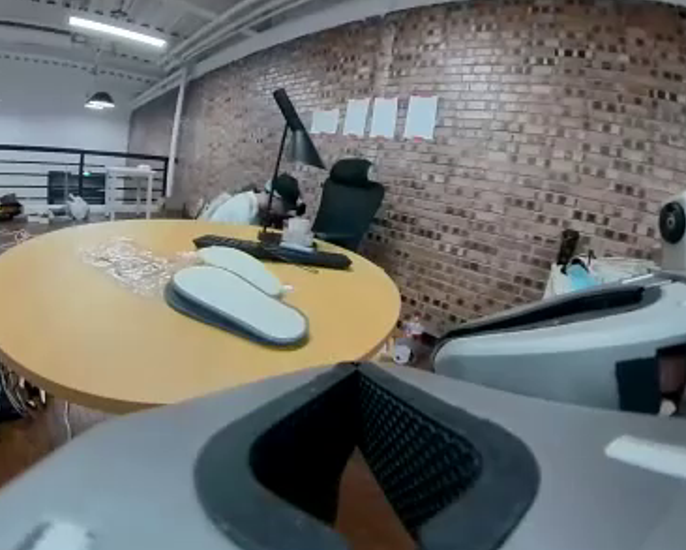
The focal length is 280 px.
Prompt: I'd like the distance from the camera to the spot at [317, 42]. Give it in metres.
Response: I'd estimate 2.133 metres.

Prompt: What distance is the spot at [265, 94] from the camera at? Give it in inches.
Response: It's about 105.8 inches away.

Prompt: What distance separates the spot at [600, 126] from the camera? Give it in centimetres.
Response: Close to 106.1 centimetres.

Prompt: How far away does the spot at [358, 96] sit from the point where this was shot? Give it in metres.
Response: Estimated at 1.970 metres.

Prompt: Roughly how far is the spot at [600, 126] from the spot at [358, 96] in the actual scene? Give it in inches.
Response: That's roughly 67.1 inches.

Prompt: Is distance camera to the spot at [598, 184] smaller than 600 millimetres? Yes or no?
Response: no

